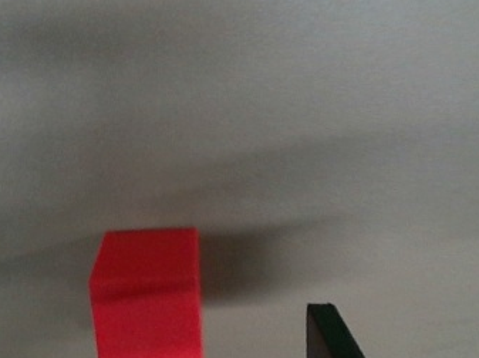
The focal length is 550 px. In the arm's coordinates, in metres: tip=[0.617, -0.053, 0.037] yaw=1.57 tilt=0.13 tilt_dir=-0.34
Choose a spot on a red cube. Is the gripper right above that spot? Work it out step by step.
Red cube: at (144, 281)
Spot straight below the gripper: (147, 302)
Error right in the image ≈ -0.001 m
Error up in the image ≈ 0.005 m
Image right, in the arm's axes = (cos(yaw), sin(yaw)) = (cos(1.57), sin(1.57)) = (0.001, 1.000)
Image up, in the arm's axes = (-sin(yaw), cos(yaw)) = (-1.000, 0.001)
Move = error right * image right + error up * image up = -0.001 * (0.001, 1.000) + 0.005 * (-1.000, 0.001) = (-0.005, -0.001) m
Goal = tip + move = (0.617, -0.053) + (-0.005, -0.001) = (0.612, -0.054) m
Distance to move = sqrt((-0.005)^2 + (-0.001)^2) = 0.005 m
Lined up (within 0.02 m)? 0.005 < 0.02, so yes
